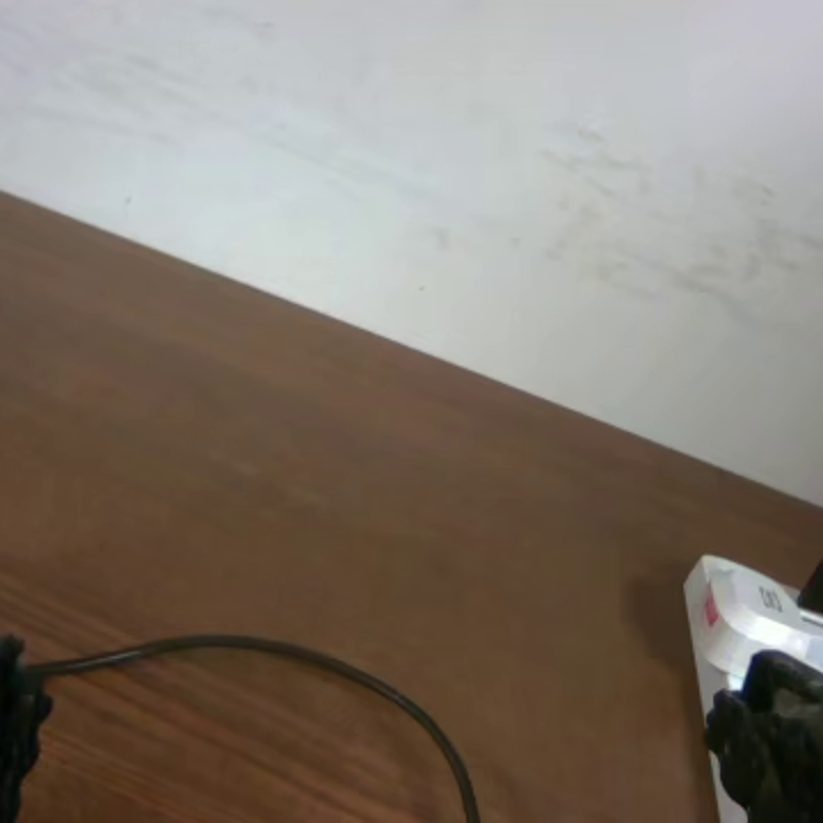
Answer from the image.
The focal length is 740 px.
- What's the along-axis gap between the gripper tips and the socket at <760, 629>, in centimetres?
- 19.7cm.
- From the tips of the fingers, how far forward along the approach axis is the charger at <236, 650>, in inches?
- 6.6in.
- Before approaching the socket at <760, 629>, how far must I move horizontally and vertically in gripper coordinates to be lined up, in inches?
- 6.7in to the right, then 6.4in down.
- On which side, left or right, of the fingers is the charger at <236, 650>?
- Left.
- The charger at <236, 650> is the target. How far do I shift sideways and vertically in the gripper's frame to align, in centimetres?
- 6.5cm to the left, then 14.9cm down.
